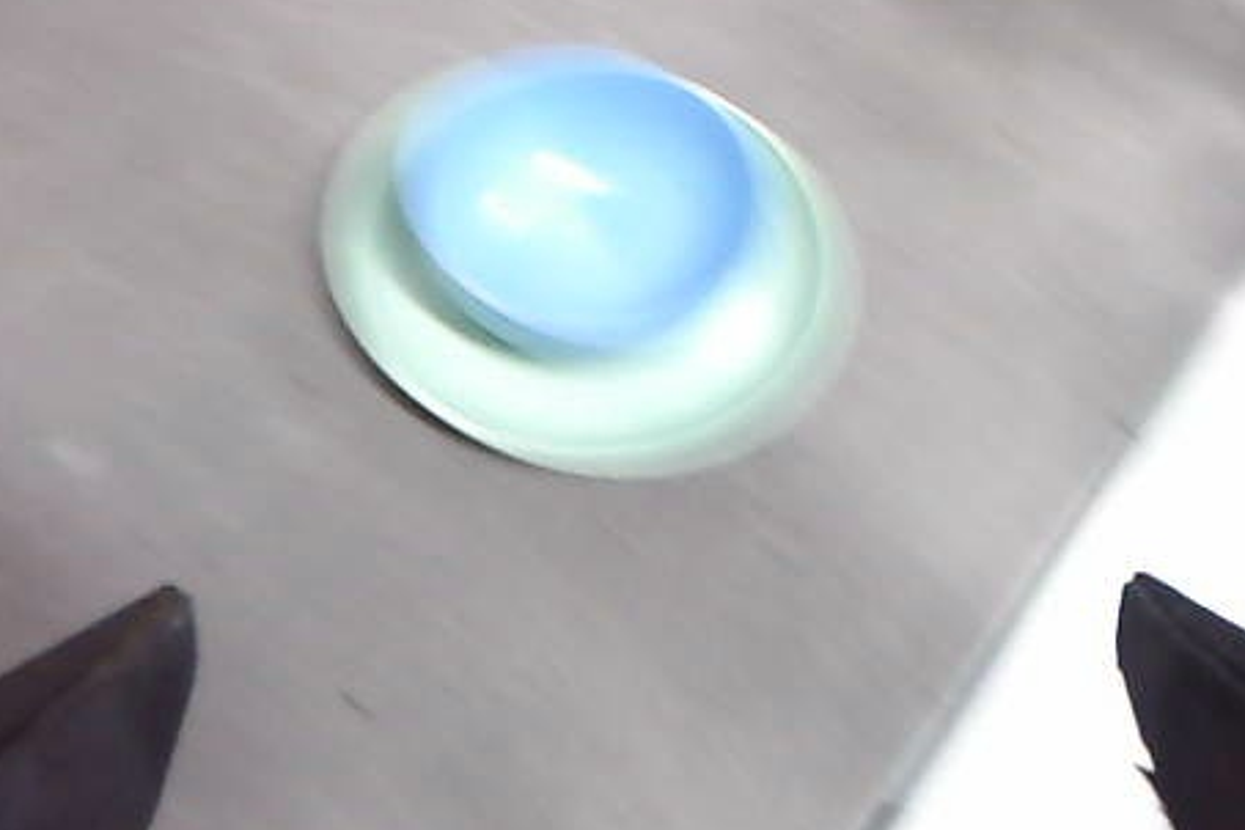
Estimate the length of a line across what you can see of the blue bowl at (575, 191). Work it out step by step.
Physical size ≈ 13.9 cm
Opposite edges: (399, 200), (757, 200)
Size in the image = 757 - 399 = 358 px
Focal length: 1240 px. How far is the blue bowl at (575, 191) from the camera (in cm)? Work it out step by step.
Distance from the camera = focal length · physical size / size in the image = 1240 · 13.9 / 358 = 48.1 cm
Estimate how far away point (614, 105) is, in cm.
52.0
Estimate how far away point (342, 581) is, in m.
0.423
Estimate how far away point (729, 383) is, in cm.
49.5
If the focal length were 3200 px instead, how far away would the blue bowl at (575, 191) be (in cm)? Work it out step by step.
Distance from the camera = focal length · physical size / size in the image = 3200 · 13.9 / 358 = 124.2 cm
